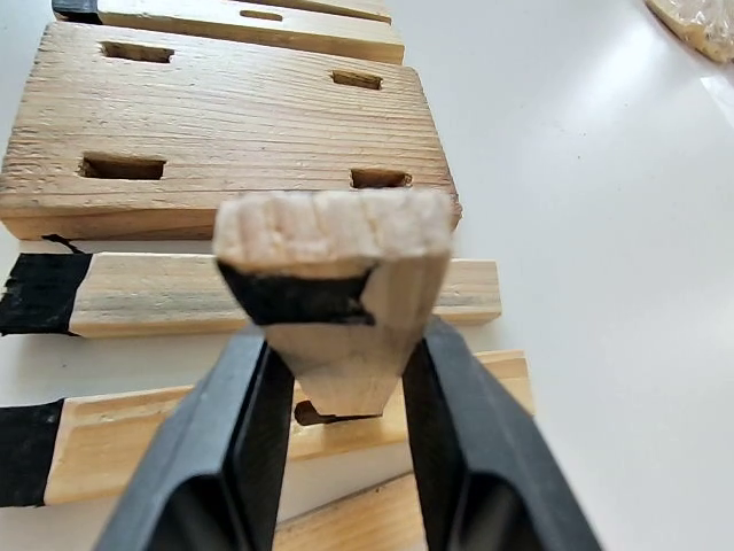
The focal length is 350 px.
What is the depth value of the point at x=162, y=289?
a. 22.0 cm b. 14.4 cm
b
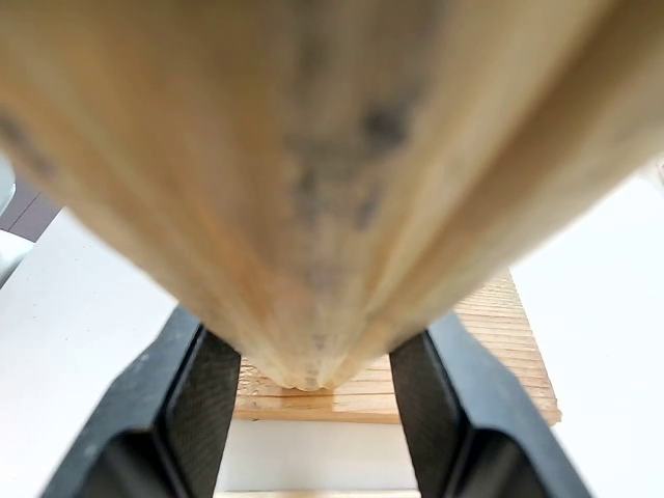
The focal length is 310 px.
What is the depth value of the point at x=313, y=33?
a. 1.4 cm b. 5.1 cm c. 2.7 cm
c
